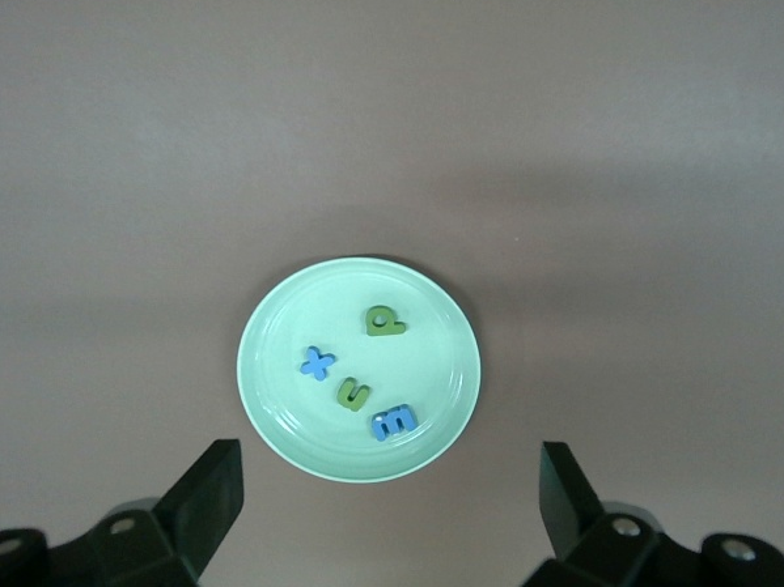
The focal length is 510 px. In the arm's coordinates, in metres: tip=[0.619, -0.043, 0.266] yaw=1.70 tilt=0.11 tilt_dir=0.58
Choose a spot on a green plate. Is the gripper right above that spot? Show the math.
Green plate: at (323, 315)
Going straight down, the gripper lands at: (395, 294)
Gap right in the image: about -0.061 m
Gap up in the image: about -0.016 m
Image right, in the arm's axes = (cos(yaw), sin(yaw)) = (cos(1.70), sin(1.70)) = (-0.129, 0.992)
Image up, in the arm's axes = (-sin(yaw), cos(yaw)) = (-0.992, -0.129)
Move = gap right * image right + gap up * image up = -0.061 * (-0.129, 0.992) + (-0.016) * (-0.992, -0.129) = (0.024, -0.058) m
Goal = tip + move = (0.619, -0.043) + (0.024, -0.058) = (0.643, -0.101) m
Length of the move = sqrt(0.024^2 + (-0.058)^2) = 0.063 m
Lined up (within 0.02 m)? 0.063 >= 0.02, so no
